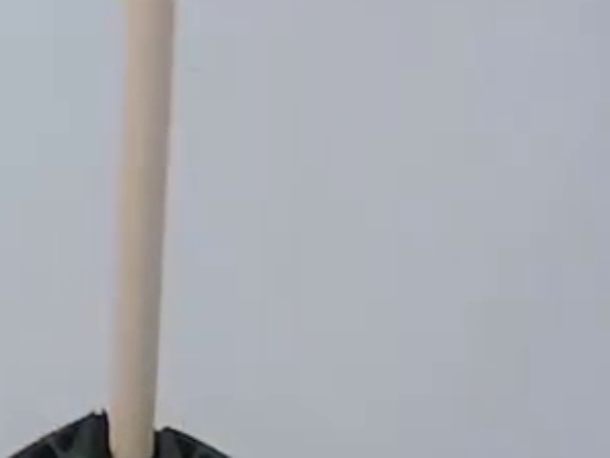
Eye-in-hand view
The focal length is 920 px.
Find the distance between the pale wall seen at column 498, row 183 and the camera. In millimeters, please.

288 mm

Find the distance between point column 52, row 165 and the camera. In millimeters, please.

317 mm

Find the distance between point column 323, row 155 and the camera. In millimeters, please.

296 mm

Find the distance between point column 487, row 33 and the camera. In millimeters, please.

279 mm

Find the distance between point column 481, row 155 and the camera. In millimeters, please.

287 mm

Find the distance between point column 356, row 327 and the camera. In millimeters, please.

308 mm

